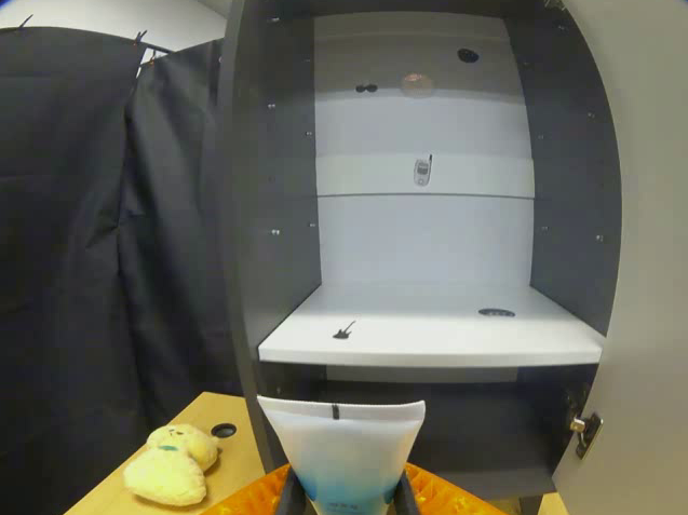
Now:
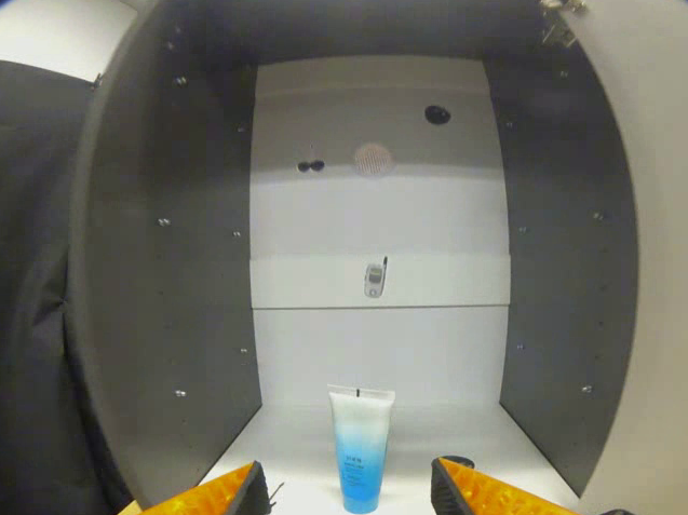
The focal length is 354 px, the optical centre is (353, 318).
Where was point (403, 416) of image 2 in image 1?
hidden
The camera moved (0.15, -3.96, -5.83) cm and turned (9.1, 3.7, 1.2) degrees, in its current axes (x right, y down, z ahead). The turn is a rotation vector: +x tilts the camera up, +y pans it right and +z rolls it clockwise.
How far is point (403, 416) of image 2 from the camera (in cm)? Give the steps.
Match in image 1: hidden, so can't triangulate
Depth by eye ≈ 49.3 cm
